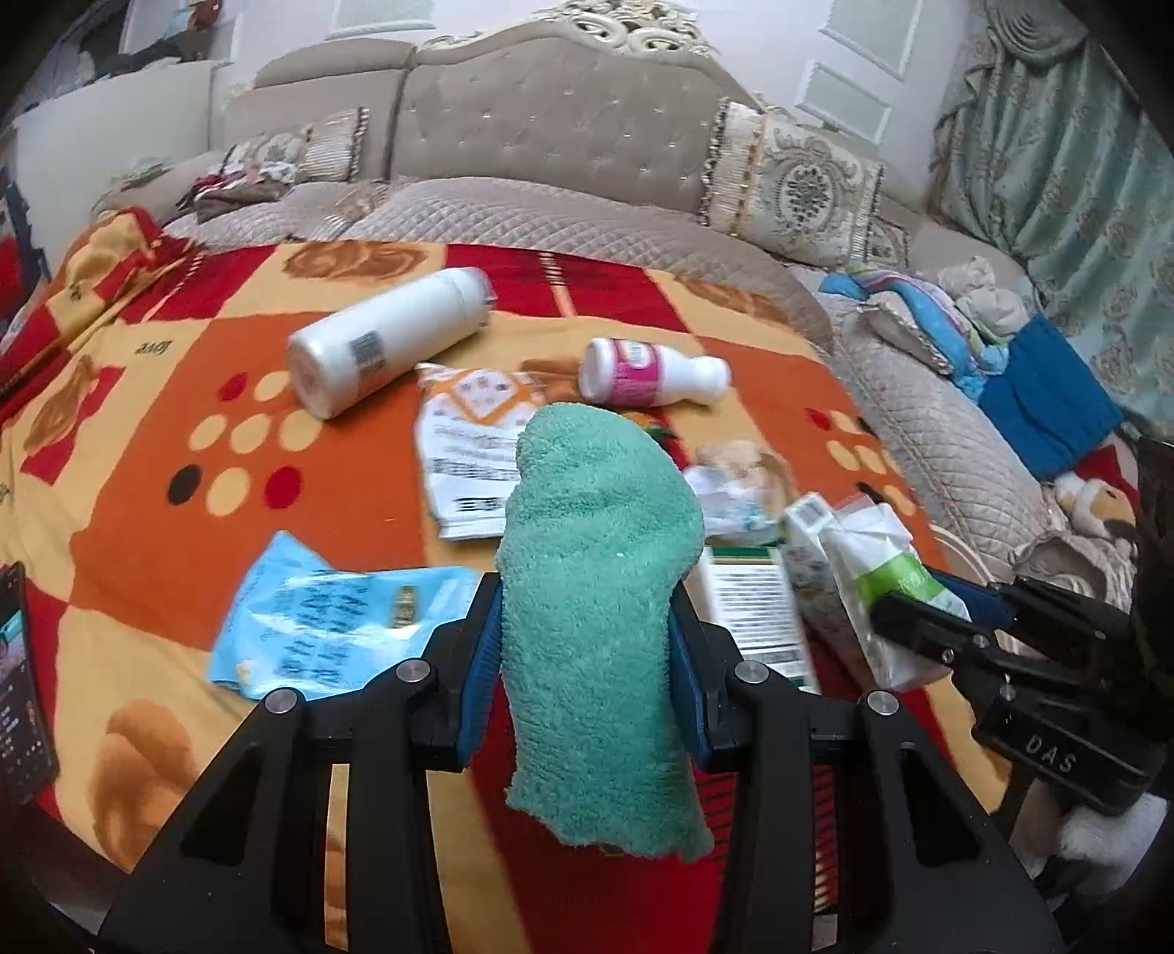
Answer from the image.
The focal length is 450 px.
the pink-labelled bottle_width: 45 mm.
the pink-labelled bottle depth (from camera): 304 mm.
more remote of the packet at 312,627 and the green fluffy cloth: The packet.
